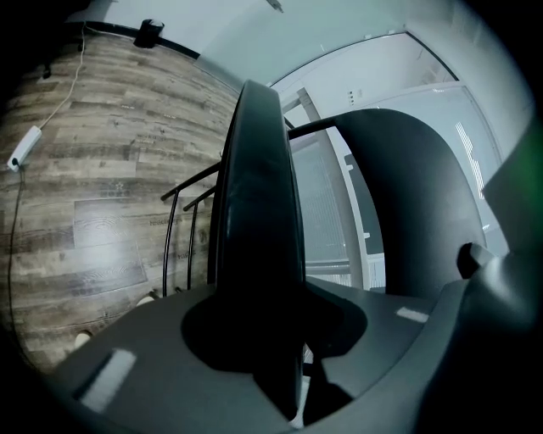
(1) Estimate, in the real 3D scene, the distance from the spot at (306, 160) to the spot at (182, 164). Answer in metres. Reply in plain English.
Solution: Somewhere around 0.978 meters.
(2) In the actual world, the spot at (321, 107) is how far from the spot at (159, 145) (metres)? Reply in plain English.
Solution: approx 0.871 meters
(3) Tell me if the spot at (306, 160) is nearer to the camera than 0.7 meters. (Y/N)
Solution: N.
